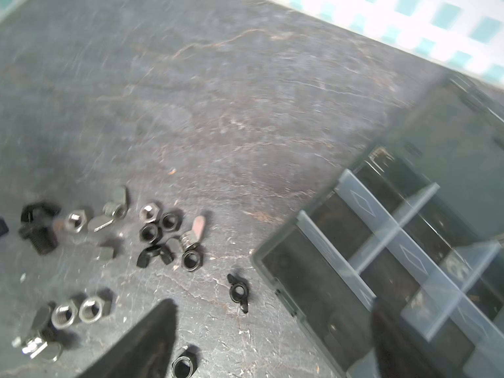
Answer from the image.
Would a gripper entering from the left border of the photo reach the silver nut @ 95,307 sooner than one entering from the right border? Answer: Yes.
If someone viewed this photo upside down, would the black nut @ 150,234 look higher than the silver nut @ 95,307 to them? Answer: No.
